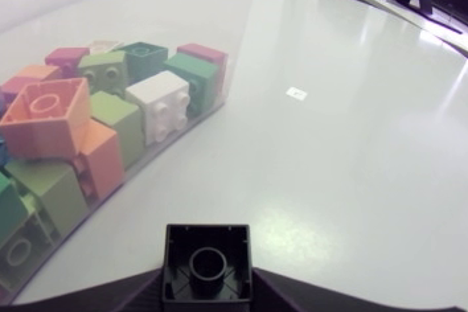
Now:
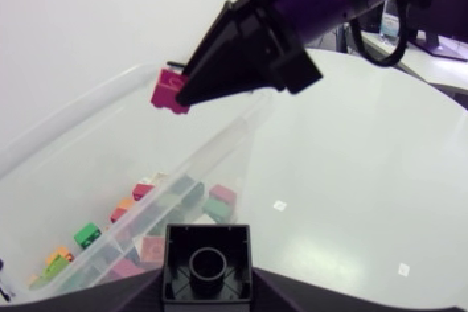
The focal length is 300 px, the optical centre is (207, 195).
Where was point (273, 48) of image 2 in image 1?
out of view
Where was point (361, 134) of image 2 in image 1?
[381, 49]
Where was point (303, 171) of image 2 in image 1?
[321, 64]
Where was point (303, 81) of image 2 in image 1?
out of view
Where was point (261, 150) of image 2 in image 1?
[255, 38]
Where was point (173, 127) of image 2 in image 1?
out of view
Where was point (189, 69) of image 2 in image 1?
out of view
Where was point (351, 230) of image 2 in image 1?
[412, 141]
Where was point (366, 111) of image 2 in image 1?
[379, 34]
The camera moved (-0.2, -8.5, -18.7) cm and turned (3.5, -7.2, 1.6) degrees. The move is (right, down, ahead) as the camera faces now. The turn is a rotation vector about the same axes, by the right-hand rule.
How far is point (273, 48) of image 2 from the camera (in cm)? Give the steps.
Same point in image 1: out of view, so can't triangulate
Depth by eye ≈ 15.2 cm
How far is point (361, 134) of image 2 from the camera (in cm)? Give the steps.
Same point in image 1: (381, 49)
Lens distortion: too large to triangulate
Depth by eye ≈ 51.9 cm
